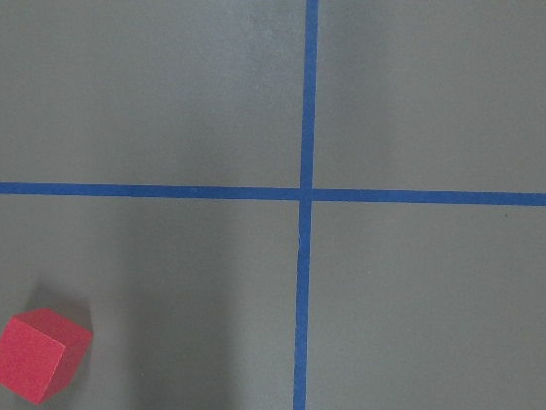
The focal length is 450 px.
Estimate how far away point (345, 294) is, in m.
0.37
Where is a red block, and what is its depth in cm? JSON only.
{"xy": [40, 349], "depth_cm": 34.1}
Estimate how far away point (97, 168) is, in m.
0.39
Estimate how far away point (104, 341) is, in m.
0.39
